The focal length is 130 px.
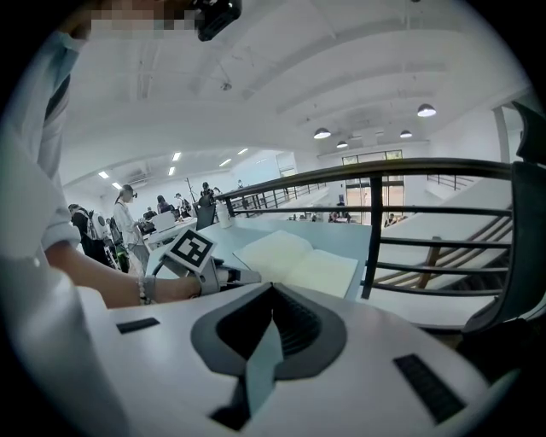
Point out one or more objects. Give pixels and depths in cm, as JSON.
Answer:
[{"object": "notebook", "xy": [299, 260], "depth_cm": 35.7}]

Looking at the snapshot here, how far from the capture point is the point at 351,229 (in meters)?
0.496

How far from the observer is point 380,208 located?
526mm

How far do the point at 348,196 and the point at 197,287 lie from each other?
283.22 inches

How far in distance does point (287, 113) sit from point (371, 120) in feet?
11.038

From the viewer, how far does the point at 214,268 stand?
0.614 ft

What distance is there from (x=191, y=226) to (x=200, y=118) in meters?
2.548

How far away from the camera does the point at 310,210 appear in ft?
2.660

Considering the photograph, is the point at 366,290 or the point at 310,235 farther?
the point at 366,290

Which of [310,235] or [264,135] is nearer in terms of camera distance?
[310,235]

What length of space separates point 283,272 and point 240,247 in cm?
30.0

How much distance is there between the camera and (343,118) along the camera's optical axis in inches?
160.94

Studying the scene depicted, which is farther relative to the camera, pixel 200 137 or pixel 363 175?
pixel 200 137

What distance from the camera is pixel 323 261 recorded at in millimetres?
334

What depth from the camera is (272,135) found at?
3.785 m

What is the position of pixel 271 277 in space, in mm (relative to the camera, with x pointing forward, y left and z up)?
(312, 10, -151)

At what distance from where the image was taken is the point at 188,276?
0.580 feet

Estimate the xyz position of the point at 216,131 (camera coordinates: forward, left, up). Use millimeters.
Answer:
(2560, 1416, 2105)
